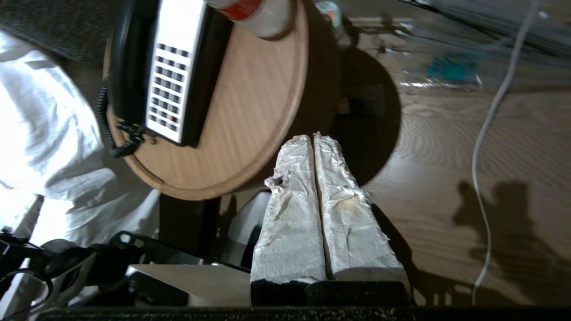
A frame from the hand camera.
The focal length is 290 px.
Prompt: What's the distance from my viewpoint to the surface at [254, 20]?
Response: about 32.7 centimetres

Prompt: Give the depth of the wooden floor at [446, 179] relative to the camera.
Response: about 81.1 centimetres

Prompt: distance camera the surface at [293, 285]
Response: about 6.9 centimetres

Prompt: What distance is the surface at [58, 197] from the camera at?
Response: about 61.9 centimetres

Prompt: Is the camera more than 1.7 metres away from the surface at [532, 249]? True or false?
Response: false

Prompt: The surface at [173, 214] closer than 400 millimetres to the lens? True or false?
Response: false

